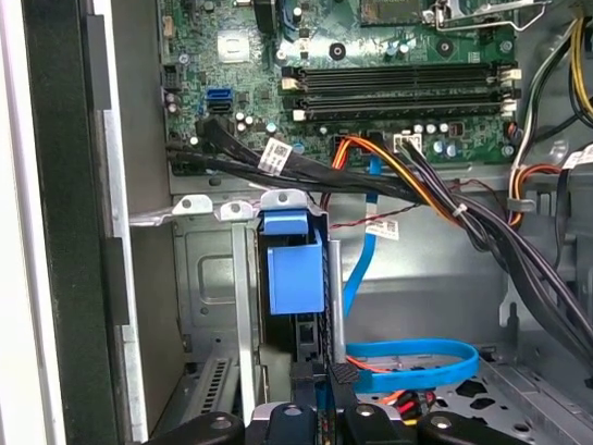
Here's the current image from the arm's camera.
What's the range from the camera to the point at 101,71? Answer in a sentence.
The estimated depth of the point at 101,71 from the camera is 6 inches.
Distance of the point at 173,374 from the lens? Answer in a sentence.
The point at 173,374 appears at a camera distance of 11 inches.
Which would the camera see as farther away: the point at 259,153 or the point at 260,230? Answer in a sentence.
Given the point at 259,153 and the point at 260,230, the farther one from the lens is the point at 259,153.
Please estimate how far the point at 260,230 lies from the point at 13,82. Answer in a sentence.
The distance of the point at 260,230 from the point at 13,82 is about 4 inches.
